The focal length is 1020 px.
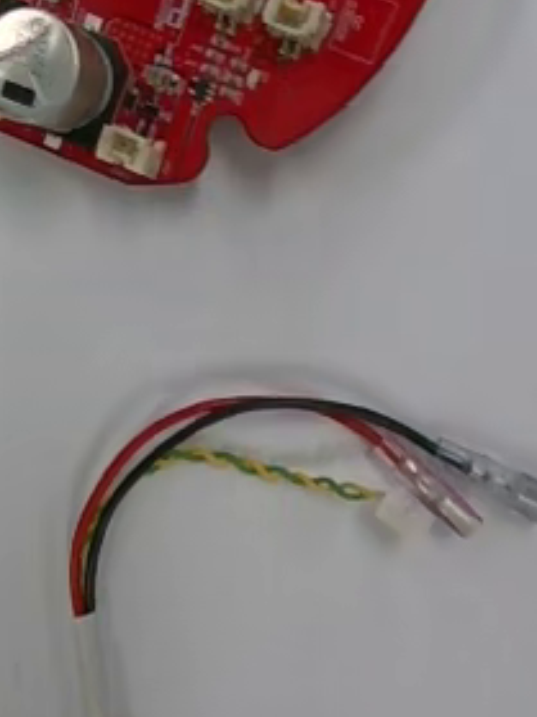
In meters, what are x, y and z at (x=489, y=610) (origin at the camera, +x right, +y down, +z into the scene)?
(0.040, 0.046, 0.181)

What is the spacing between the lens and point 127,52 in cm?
16.0

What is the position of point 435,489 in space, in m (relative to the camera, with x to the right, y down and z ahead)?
(0.029, 0.023, 0.177)

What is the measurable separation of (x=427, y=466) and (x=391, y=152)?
0.05 metres

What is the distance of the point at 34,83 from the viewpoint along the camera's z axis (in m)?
0.15

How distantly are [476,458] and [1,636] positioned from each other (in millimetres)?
93

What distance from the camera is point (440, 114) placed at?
0.17m

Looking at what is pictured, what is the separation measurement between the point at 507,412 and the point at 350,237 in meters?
0.04

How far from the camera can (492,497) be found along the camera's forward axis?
17.8cm

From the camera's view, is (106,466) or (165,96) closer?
(165,96)

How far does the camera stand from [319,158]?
0.17 m

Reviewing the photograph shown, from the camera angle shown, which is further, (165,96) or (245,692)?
(245,692)

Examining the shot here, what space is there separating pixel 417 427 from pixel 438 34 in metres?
0.06

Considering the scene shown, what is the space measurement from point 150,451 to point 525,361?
2.63 inches

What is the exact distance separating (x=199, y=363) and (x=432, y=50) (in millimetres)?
64

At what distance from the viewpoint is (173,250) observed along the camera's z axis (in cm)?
17.3

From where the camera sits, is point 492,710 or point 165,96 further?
point 492,710

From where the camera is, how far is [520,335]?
173 mm

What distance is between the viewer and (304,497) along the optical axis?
0.587 ft

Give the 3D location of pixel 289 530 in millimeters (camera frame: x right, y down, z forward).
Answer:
(4, 31, 180)

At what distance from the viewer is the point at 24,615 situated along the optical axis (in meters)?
0.19
